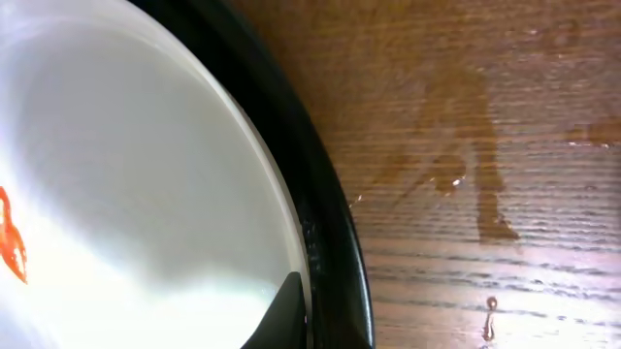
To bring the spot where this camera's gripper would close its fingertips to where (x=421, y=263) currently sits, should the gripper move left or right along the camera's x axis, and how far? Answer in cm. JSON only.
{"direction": "right", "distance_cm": 4.5}

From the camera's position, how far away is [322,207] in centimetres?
10.8

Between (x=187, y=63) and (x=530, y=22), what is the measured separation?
11.0 cm

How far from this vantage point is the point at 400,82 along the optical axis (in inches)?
4.31

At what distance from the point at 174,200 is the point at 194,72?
4.7 cm

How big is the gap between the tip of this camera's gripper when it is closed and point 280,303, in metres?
0.024

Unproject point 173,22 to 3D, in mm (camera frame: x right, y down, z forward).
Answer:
(-45, -50, 103)

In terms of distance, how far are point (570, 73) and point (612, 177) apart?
0.038 metres

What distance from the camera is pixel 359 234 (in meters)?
0.125

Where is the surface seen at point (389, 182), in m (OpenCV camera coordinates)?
(0.031, 0.004, 0.118)

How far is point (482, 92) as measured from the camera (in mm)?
105

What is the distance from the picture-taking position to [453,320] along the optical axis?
0.409 ft

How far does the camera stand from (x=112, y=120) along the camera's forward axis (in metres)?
0.114

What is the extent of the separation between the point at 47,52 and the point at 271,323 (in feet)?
0.409

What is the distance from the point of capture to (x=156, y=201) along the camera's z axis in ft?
0.389

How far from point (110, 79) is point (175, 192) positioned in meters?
0.046

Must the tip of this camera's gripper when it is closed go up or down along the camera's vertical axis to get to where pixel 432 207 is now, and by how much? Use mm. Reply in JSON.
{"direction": "up", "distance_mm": 22}

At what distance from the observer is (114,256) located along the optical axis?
12.9 centimetres

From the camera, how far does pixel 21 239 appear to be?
0.458 ft

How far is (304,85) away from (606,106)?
9.8 centimetres

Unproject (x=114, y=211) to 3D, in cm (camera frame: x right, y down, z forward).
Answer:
(-7.6, 1.5, 12.4)

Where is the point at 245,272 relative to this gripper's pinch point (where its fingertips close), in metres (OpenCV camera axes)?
(-0.023, 0.002, 0.020)
